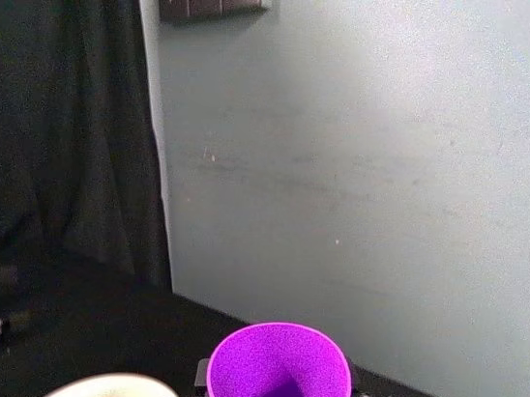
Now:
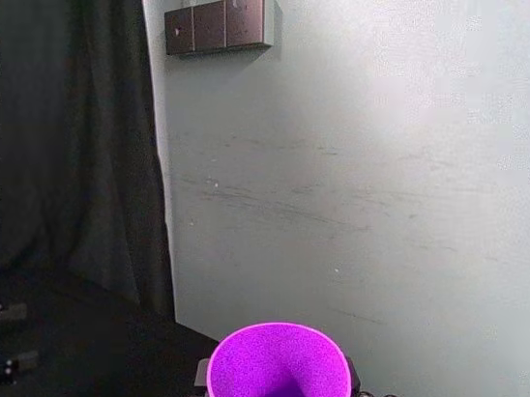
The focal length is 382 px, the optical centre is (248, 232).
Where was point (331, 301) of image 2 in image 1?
[331, 273]
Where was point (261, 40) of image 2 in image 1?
[258, 2]
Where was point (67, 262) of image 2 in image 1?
[61, 238]
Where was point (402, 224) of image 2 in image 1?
[405, 191]
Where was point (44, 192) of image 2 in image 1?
[35, 165]
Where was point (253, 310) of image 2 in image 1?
[252, 286]
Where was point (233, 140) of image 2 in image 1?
[230, 110]
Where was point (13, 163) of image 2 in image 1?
[2, 134]
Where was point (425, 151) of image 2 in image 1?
[428, 113]
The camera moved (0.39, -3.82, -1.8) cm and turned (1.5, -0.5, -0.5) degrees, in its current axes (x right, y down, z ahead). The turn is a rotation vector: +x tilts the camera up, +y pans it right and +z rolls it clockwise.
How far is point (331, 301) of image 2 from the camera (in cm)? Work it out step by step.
Same point in image 1: (331, 273)
Lens distortion: small
With the camera's turn undone = (331, 273) rotated by (-1.5, 0.5, 0.5) degrees = (334, 284)
Parallax in y = 284 - 301 = -17 px
Pixels from centre = 284 - 232 = 52 px
Depth = (focal length * move down - pixels from centre * move ahead) / parallax = (382 * (-3.82) - 52 * (-1.8)) / (-17) = (-1459.24 - (-93.6)) / (-17) = -1365.64 / (-17) = 80.3 cm
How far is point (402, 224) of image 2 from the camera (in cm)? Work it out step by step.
Same point in image 1: (405, 191)
Lens distortion: small
With the camera's turn undone = (405, 191) rotated by (-1.5, 0.5, 0.5) degrees = (409, 202)
Parallax in y = 202 - 224 = -22 px
Pixels from centre = 202 - 232 = -30 px
Depth = (focal length * move down - pixels from centre * move ahead) / parallax = (382 * (-3.82) - (-30) * (-1.8)) / (-22) = (-1459.24 - 54) / (-22) = -1513.24 / (-22) = 68.8 cm
